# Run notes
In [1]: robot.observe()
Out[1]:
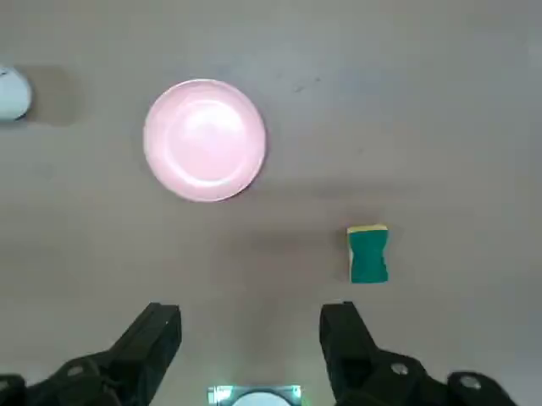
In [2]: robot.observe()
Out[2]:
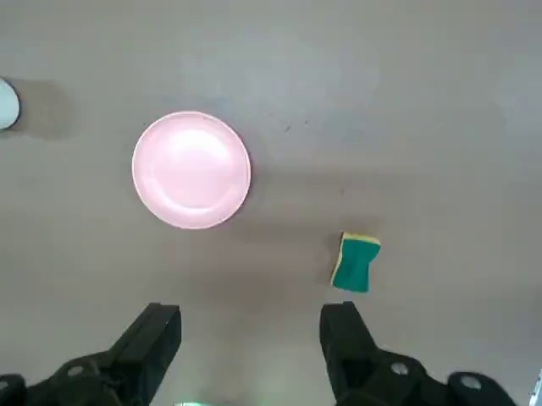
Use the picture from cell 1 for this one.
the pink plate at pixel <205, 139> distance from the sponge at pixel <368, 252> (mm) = 345
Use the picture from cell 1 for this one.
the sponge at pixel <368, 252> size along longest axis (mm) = 105
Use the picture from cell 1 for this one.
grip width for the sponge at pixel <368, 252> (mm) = 62
